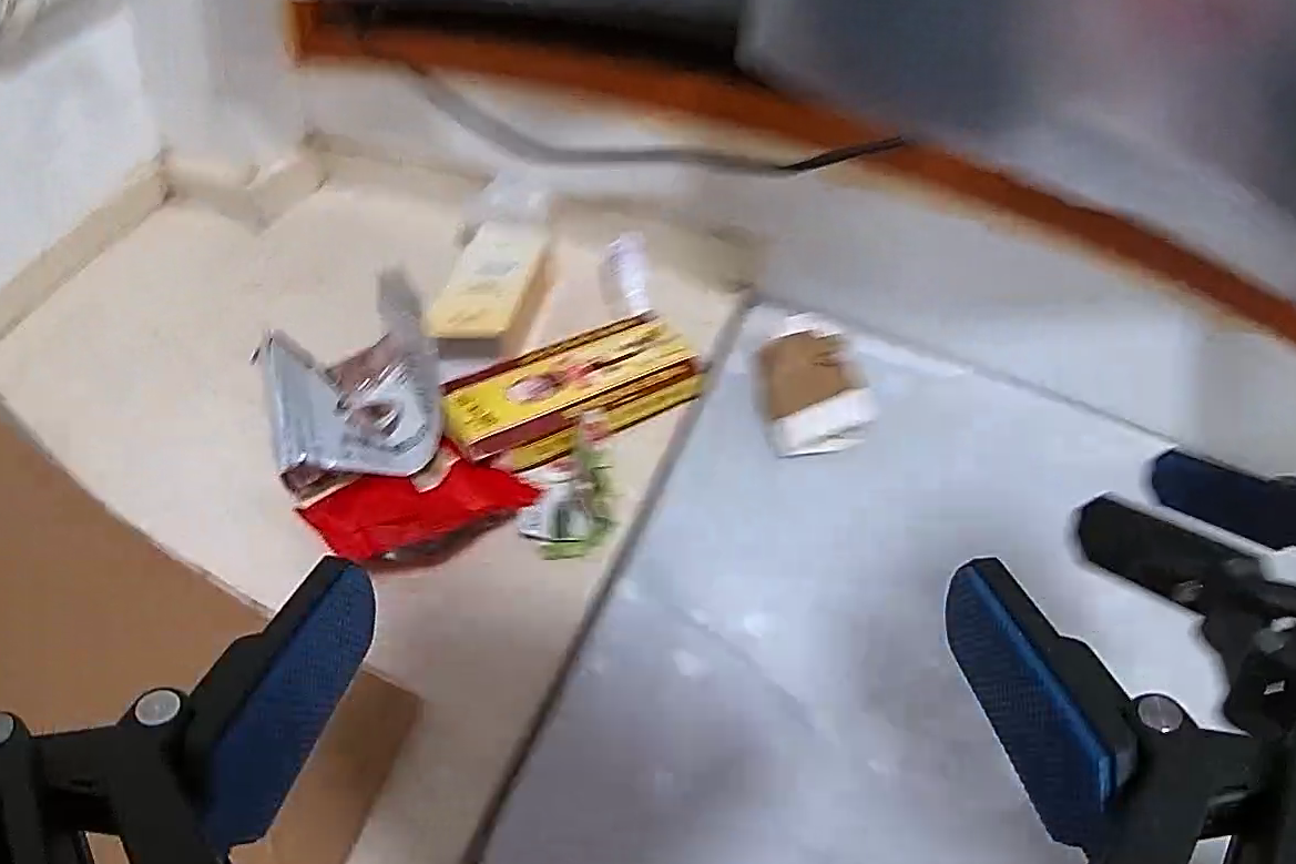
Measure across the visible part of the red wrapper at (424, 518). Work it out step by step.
True size ≈ 4.1 cm
Endpoints: (409, 478), (441, 559)
Apparent size = √((441 − 409)² + (559 − 478)²) = 87 px
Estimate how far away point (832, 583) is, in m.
0.311
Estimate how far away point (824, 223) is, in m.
0.411
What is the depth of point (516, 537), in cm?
31.4
